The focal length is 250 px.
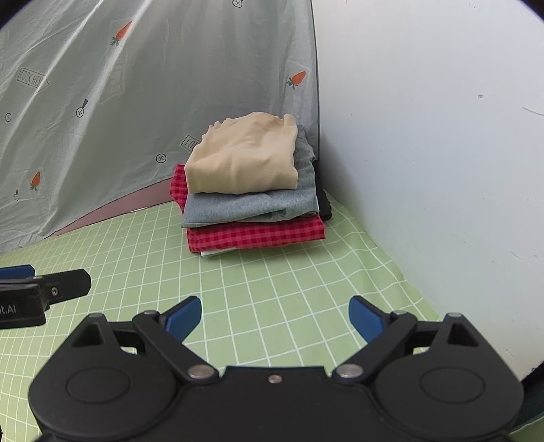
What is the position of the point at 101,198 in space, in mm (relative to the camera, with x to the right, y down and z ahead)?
(-506, -108, 596)

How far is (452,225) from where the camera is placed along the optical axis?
0.248m

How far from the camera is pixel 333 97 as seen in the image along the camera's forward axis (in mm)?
454

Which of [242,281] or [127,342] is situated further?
[242,281]

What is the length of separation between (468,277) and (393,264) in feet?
0.524

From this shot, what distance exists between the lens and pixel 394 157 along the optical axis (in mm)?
331

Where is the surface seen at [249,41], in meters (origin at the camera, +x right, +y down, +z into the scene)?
(-0.066, -0.457, 0.465)

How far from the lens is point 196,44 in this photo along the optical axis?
0.436 metres

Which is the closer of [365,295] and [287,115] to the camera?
[365,295]

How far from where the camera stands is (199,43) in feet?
1.431

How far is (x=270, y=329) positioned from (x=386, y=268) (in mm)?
210

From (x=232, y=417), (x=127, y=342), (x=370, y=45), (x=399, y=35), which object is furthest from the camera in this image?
(x=370, y=45)

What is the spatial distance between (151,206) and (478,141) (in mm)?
716

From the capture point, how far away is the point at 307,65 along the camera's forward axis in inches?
18.73

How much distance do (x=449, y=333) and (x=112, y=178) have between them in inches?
29.89

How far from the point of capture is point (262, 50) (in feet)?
1.600

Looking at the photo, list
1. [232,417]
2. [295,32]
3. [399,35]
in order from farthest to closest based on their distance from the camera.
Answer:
[295,32], [399,35], [232,417]

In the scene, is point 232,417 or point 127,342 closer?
point 232,417

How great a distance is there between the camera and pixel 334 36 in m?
0.364

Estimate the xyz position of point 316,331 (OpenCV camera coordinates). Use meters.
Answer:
(0.050, 0.124, 0.310)

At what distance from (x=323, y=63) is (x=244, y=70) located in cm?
19.4

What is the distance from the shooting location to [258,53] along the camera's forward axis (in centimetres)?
49.3

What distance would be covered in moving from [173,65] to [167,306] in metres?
0.520
